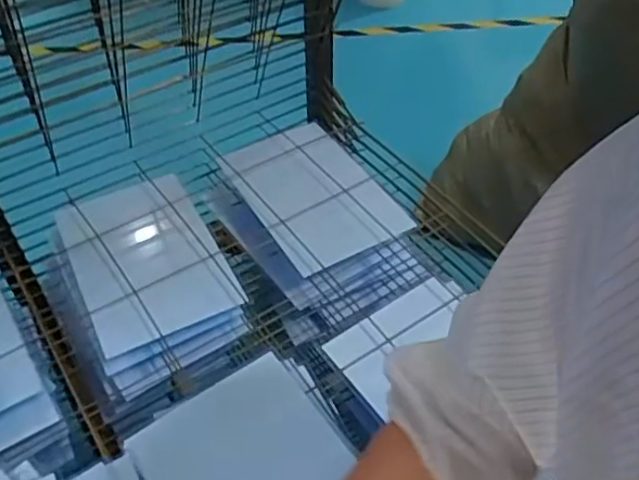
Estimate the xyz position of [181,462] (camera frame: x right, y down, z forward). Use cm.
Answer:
(-13.7, 22.1, 65.1)

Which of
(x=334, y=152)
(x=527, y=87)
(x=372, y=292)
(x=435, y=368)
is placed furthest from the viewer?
(x=527, y=87)

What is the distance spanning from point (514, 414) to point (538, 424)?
1.1 cm

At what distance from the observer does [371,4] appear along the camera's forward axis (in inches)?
88.14

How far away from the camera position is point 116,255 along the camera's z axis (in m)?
0.816

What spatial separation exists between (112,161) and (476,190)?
839mm

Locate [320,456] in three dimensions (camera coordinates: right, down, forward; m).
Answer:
(0.001, 0.222, 0.669)

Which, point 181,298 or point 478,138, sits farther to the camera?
point 478,138

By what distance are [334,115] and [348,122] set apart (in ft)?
0.177

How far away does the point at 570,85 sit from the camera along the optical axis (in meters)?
1.278

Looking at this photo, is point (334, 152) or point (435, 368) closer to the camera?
point (435, 368)

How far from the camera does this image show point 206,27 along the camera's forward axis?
2.804 feet

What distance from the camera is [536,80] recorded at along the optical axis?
129.8 centimetres

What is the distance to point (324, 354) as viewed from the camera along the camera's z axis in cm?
72.4

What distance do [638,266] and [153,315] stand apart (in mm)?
616

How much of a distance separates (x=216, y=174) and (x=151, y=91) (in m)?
0.178

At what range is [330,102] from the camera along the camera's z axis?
105.2 cm

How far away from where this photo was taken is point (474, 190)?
4.773 feet

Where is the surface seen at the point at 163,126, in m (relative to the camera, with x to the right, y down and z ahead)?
(-0.222, -0.161, 0.928)

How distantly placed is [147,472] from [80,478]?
0.218ft

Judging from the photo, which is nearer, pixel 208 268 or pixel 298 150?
pixel 208 268

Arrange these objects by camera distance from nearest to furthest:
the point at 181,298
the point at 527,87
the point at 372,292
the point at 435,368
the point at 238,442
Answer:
the point at 435,368 < the point at 238,442 < the point at 181,298 < the point at 372,292 < the point at 527,87

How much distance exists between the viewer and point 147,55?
832mm
